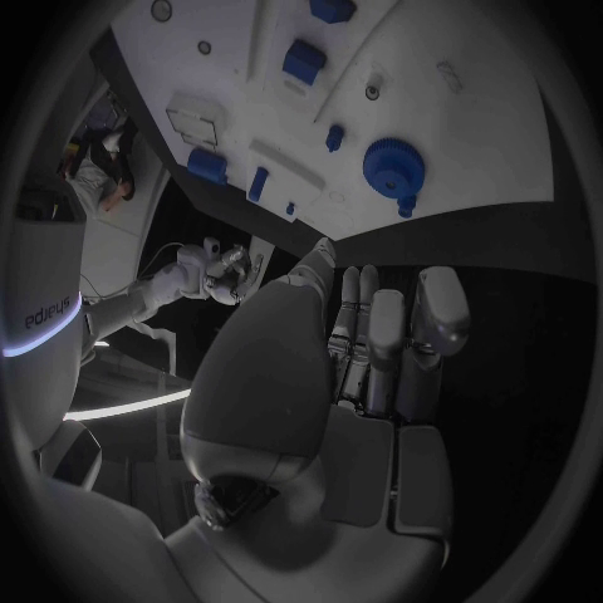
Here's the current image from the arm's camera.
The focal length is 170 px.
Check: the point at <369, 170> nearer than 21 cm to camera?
yes

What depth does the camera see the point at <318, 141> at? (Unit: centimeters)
15.0 cm

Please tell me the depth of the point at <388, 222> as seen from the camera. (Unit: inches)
9.2 in

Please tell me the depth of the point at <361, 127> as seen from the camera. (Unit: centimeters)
11.5 cm

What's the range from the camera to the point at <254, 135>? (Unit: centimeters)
16.3 cm

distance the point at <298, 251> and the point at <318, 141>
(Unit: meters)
0.497 m

